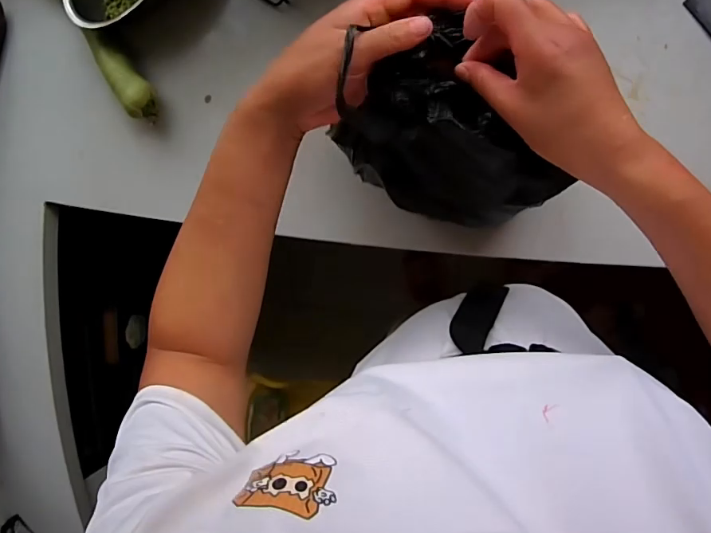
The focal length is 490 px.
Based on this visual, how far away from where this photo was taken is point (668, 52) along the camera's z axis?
48.6 centimetres

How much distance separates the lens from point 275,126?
31.5cm

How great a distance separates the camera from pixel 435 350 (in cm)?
39.2

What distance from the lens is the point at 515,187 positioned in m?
0.309

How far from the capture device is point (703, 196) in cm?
23.7

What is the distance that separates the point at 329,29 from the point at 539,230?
0.396 meters

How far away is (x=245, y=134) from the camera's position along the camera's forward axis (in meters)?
0.314

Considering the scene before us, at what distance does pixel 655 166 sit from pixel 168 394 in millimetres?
332

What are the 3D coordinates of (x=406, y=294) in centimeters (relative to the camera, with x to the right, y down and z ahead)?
(13.8, 7.7, 134.3)

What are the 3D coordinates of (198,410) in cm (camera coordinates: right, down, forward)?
(-10.3, 9.4, 29.7)

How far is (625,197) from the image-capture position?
0.245 m

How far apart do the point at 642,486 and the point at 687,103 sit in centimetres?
51.9

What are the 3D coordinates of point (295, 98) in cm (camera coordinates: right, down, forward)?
(-4.1, -10.6, 30.0)

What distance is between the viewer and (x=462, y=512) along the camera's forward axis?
21.4 cm

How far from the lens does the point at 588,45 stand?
0.800 feet
